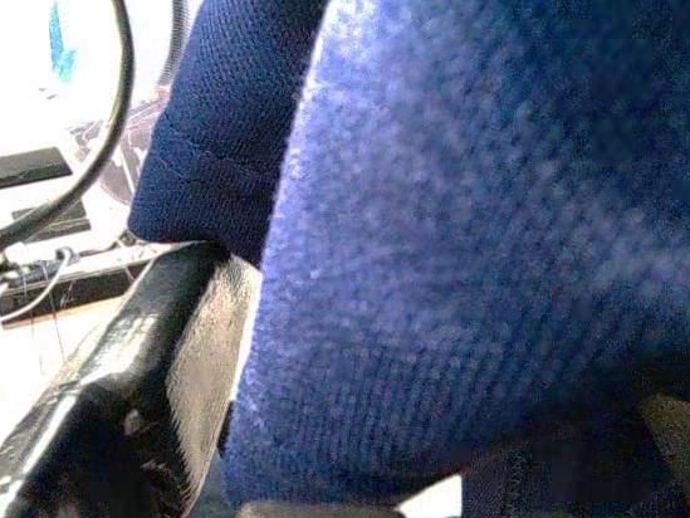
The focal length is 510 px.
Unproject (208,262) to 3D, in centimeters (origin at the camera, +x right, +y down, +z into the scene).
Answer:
(-2.0, 0.0, 7.5)

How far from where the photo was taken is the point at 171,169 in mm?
72

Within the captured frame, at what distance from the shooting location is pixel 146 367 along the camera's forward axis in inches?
2.32

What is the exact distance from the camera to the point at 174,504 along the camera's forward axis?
0.066 meters

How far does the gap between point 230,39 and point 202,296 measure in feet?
0.113

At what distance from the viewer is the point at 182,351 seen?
0.208 feet

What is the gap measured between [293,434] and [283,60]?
0.047 m

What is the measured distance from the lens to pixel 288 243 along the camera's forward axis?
5.8 cm

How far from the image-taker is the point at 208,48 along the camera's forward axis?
0.225ft

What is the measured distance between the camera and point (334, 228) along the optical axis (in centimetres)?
5.5

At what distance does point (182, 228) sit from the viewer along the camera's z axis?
7.6cm

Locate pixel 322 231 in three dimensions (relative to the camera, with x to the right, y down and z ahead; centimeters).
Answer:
(-0.2, -0.3, 5.6)

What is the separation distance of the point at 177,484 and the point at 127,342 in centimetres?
2.0

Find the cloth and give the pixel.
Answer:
(514,210)

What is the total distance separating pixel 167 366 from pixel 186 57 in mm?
43
